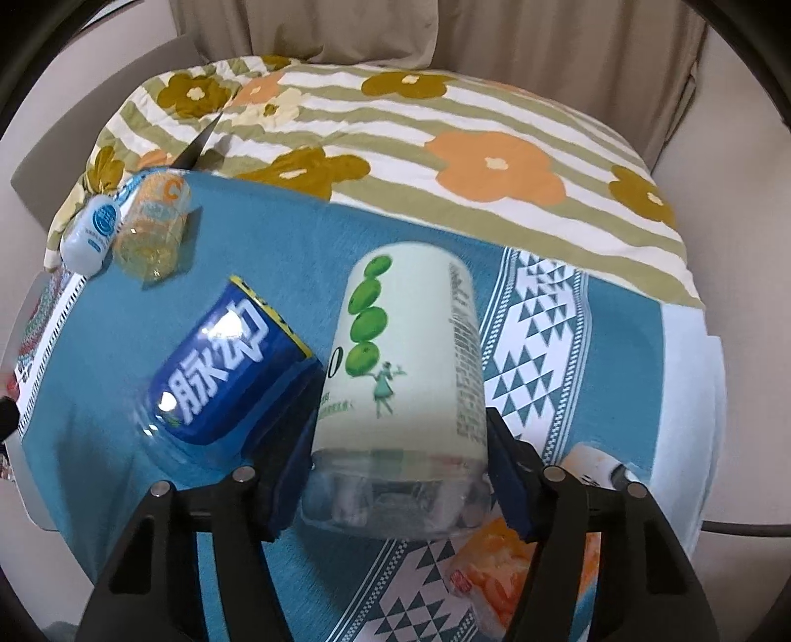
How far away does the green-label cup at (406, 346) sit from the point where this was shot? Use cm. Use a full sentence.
Relative to the camera, the green-label cup at (406, 346) sits at a depth of 9.3 centimetres.

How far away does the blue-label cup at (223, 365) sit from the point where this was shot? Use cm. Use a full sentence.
Relative to the camera, the blue-label cup at (223, 365) sits at a depth of 10.3 centimetres.

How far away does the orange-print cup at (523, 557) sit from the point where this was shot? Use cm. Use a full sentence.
Relative to the camera, the orange-print cup at (523, 557) sits at a depth of 7.9 centimetres.

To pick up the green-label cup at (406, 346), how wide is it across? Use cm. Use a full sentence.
To grasp the green-label cup at (406, 346), the gripper must open about 5.3 centimetres.

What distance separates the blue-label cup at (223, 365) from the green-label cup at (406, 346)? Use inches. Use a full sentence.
The blue-label cup at (223, 365) and the green-label cup at (406, 346) sit about 2.8 inches from each other.

